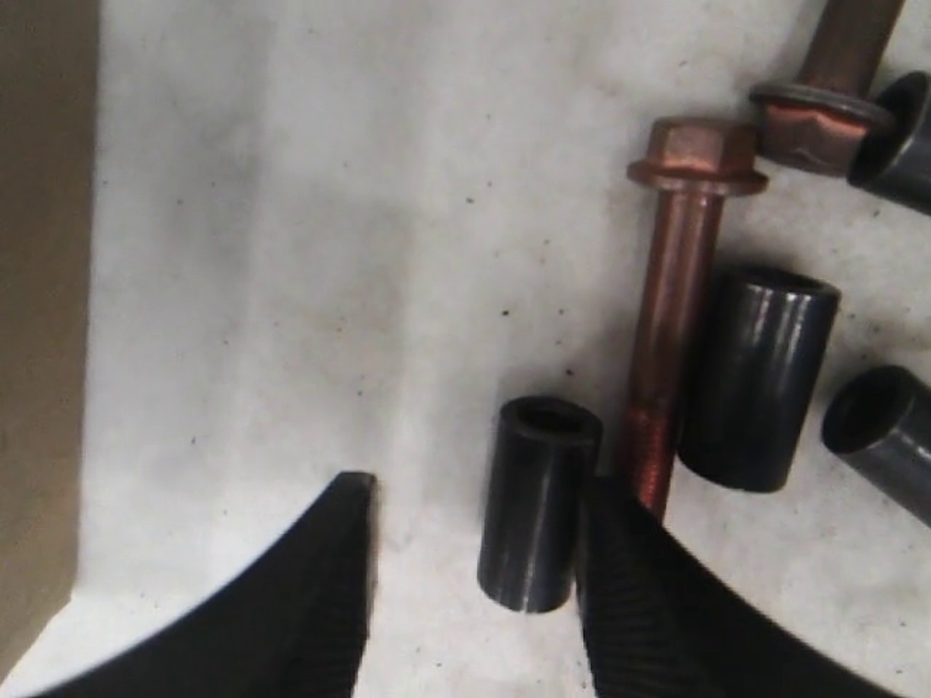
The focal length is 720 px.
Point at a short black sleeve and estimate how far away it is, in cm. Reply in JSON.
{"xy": [538, 502], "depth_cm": 12.2}
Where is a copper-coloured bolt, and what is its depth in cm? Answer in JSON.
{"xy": [684, 291], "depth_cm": 11.2}
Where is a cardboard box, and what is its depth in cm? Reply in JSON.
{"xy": [41, 291], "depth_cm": 11.9}
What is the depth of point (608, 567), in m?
0.098
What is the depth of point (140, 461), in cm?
14.6
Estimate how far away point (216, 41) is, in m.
0.121
